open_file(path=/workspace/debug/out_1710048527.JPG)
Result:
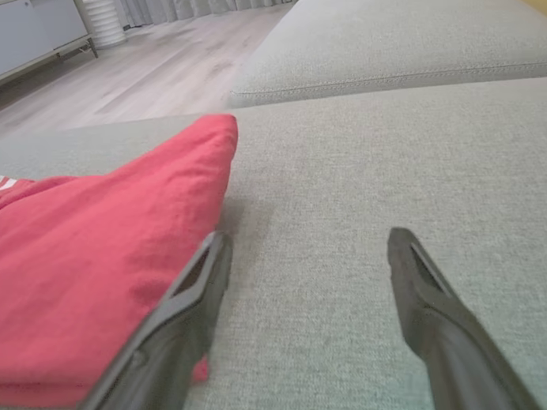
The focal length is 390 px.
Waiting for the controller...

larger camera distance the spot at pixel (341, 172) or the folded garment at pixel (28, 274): the spot at pixel (341, 172)
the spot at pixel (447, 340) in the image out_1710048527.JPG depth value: 2.8 inches
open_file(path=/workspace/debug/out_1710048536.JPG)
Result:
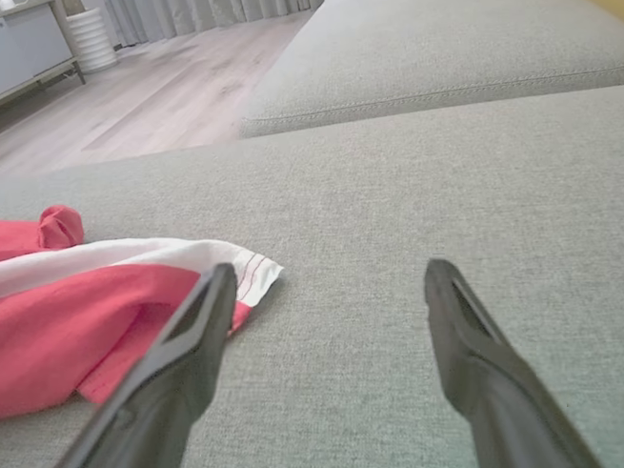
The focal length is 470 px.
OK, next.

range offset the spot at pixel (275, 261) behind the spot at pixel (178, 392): 6.9 inches
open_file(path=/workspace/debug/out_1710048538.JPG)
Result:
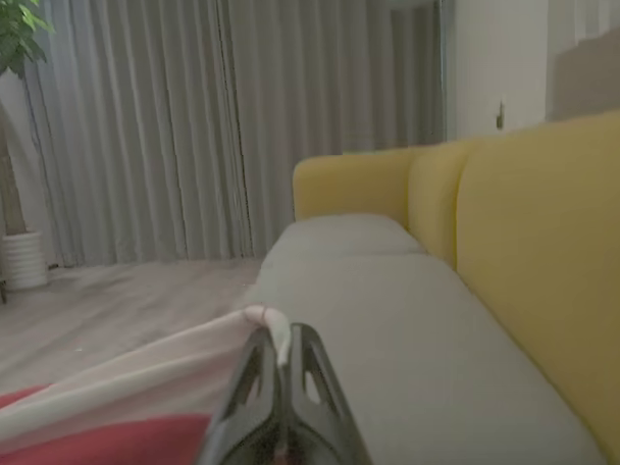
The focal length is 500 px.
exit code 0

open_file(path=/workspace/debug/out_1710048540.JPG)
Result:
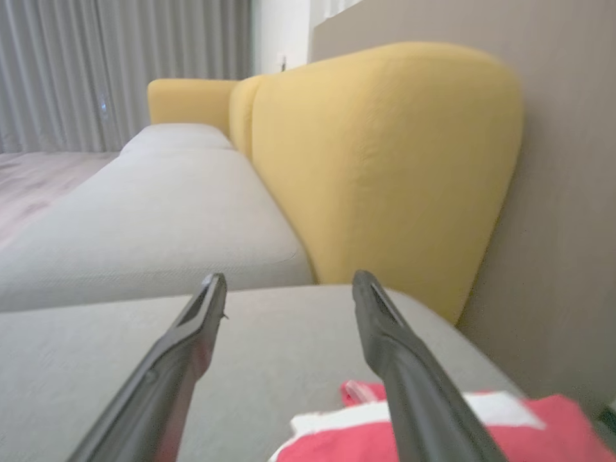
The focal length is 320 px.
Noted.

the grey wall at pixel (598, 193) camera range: 18.3 inches
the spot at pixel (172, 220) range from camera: 23.8 inches
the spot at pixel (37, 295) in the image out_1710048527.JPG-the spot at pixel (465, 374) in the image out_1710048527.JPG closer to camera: the spot at pixel (465, 374) in the image out_1710048527.JPG
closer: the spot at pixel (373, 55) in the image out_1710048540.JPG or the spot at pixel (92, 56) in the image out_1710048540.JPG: the spot at pixel (373, 55) in the image out_1710048540.JPG
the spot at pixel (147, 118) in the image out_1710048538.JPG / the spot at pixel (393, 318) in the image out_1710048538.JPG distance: 128.0 inches
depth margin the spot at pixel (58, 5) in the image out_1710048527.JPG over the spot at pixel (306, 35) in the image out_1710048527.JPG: 74.9 inches
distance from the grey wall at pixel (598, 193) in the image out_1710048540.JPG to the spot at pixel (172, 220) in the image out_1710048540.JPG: 27.1 inches
